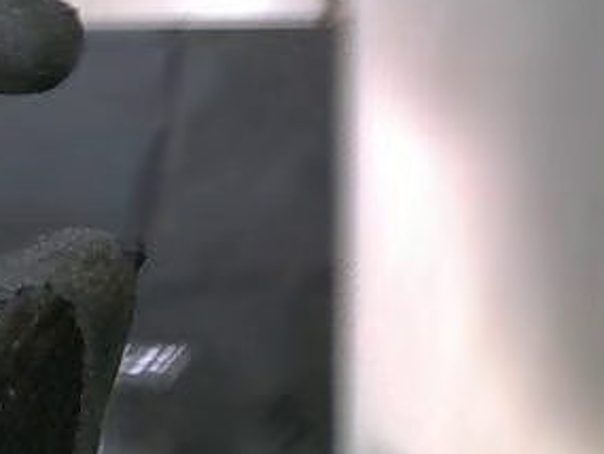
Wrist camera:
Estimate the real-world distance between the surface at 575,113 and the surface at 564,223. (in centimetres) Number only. 0.9
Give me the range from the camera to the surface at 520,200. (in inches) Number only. 2.4
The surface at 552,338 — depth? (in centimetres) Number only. 6.9
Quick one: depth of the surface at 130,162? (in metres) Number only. 0.353
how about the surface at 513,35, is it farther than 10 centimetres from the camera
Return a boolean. false
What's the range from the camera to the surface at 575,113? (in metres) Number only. 0.057
